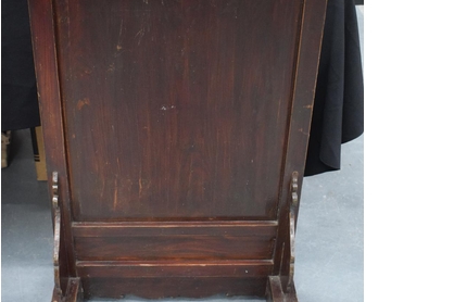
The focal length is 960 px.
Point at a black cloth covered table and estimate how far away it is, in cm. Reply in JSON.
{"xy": [327, 98], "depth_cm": 215.1}
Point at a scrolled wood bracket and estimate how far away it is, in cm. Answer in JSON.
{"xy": [62, 298], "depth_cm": 215.1}
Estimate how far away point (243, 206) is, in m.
2.123
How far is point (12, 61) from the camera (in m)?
2.141
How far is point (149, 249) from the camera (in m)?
2.177
